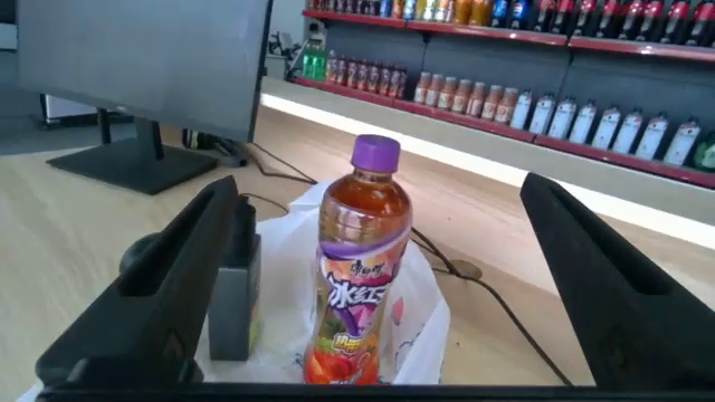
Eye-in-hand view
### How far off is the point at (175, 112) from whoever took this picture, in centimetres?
57.8 cm

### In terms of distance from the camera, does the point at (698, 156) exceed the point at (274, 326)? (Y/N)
Y

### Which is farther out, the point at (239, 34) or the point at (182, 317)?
The point at (239, 34)

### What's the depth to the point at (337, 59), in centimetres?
195.7 cm

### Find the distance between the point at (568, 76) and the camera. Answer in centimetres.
165.7 cm

